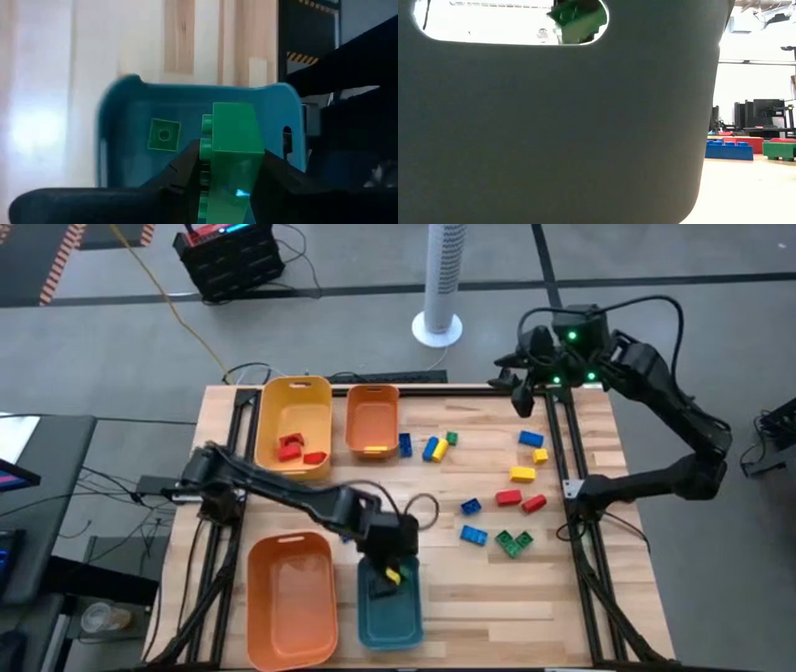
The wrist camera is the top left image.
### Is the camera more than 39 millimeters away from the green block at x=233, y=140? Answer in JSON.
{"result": true}

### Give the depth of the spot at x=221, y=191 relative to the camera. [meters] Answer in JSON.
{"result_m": 0.084}

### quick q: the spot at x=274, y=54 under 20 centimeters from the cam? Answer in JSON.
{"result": false}

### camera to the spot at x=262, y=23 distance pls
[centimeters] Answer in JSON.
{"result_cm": 30.7}

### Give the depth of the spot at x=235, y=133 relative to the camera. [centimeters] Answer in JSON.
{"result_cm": 8.2}

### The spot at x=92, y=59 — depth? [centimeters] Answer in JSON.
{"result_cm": 20.6}

